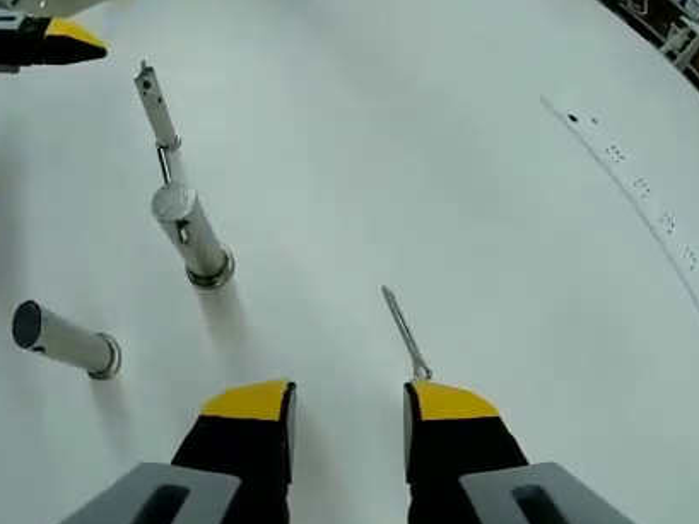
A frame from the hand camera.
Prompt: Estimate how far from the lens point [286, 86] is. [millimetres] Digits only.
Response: 250

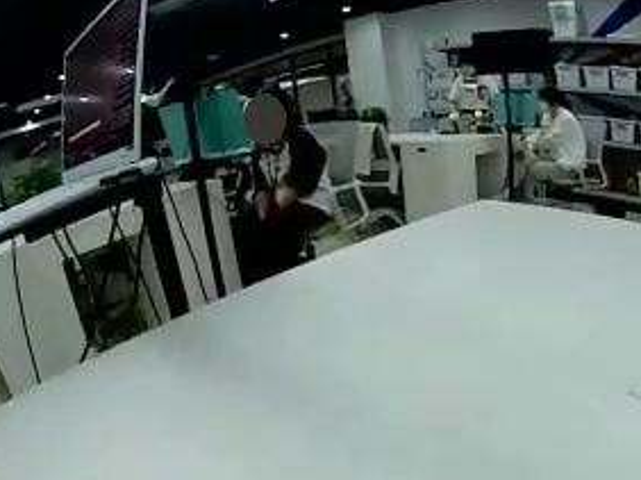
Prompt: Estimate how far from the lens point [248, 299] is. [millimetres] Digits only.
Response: 555

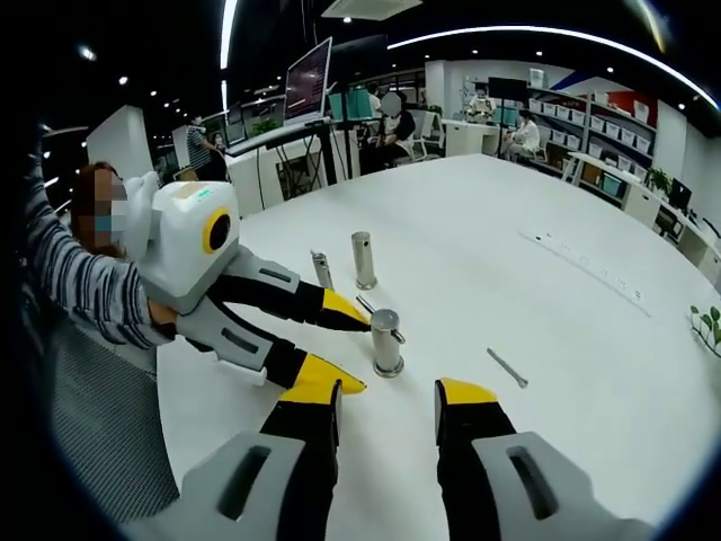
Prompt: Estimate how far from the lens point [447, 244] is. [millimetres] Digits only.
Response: 337

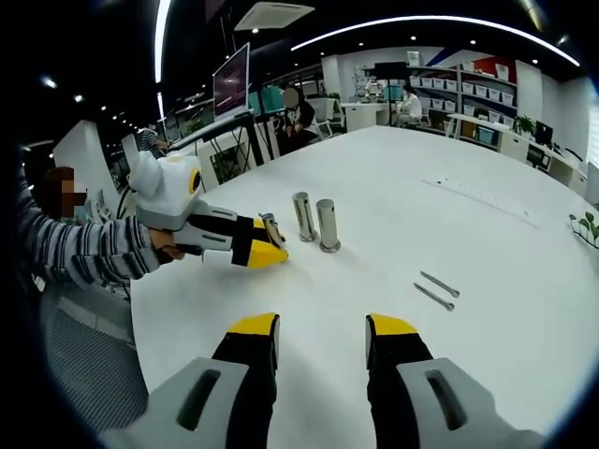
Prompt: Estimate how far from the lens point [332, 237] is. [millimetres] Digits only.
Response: 235

